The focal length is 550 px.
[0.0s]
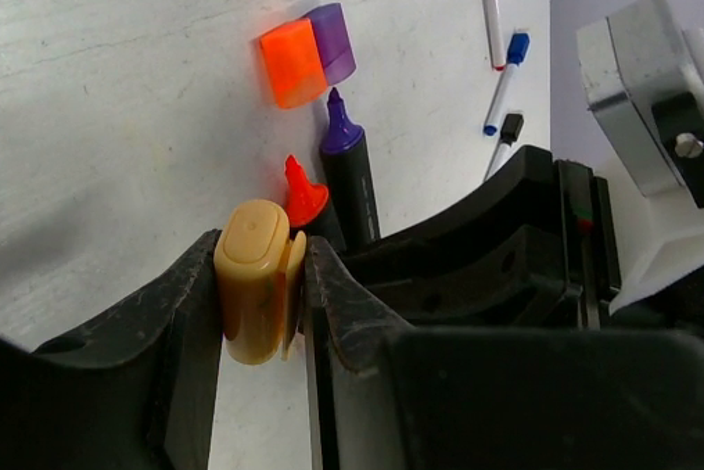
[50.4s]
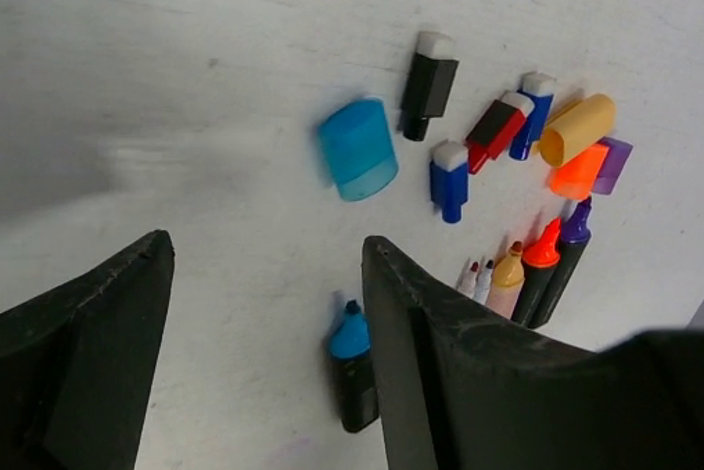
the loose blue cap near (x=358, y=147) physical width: 2.6 centimetres.
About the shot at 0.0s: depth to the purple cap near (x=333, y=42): 23.8 centimetres.
